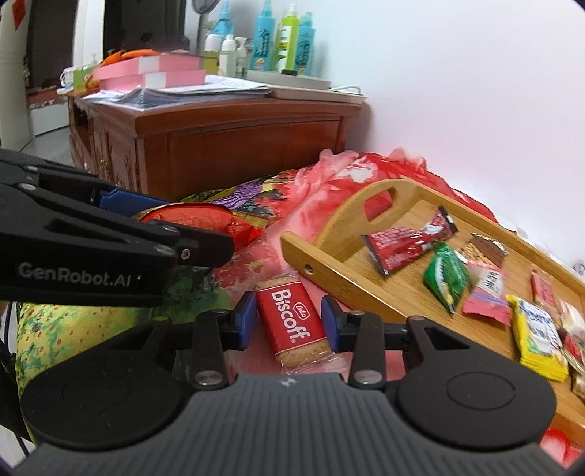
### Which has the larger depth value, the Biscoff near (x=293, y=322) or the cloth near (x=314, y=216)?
The cloth is farther.

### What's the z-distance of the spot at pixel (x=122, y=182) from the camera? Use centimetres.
It's roughly 39.8 cm from the lens.

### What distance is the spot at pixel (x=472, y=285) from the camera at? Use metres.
That's 0.187 m.

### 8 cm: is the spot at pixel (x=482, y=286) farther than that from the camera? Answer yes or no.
yes

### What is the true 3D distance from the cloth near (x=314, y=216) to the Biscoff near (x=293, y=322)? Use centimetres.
Just about 17.2 cm.

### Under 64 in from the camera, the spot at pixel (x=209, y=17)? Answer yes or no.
yes

